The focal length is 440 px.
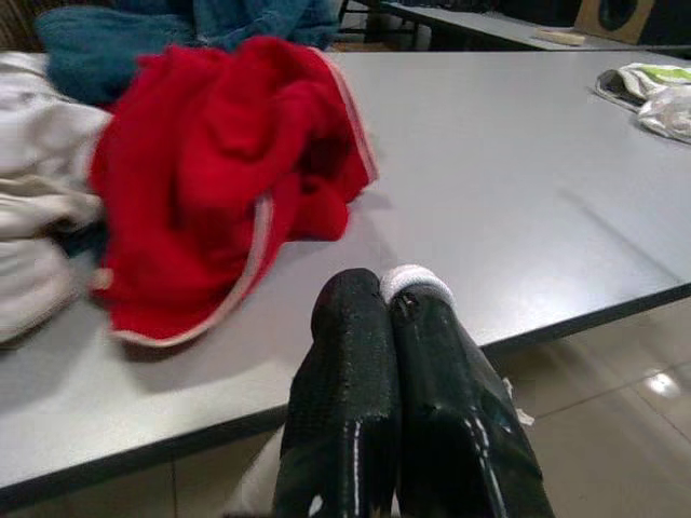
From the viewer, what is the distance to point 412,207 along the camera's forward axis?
32.7 centimetres

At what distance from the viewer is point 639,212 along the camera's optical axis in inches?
13.60

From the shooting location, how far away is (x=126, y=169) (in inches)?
7.27

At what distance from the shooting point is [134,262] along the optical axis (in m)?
0.18

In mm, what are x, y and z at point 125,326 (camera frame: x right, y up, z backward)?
(-95, -28, -185)

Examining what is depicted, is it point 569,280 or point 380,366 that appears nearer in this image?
point 380,366

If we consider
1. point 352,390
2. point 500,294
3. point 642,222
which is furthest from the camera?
point 642,222

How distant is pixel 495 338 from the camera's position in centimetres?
23.3

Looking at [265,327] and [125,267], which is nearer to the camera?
[125,267]

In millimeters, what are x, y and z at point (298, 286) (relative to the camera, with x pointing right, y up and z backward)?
(-29, -15, -249)

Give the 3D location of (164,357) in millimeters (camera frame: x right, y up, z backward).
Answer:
(-86, -45, -202)

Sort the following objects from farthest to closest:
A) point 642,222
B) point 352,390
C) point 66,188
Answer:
point 642,222
point 66,188
point 352,390

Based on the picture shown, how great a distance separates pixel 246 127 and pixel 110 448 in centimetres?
14.5

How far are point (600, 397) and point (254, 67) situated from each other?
0.97m

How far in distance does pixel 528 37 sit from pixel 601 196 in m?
0.81

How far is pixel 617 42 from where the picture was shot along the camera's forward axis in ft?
3.52

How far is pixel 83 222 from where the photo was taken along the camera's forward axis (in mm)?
224

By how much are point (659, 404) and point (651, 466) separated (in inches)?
5.64

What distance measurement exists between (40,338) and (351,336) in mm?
197

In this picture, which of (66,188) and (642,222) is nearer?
(66,188)

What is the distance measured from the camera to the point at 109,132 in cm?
19.8

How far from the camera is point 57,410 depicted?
17.7cm

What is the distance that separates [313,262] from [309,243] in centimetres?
2.0
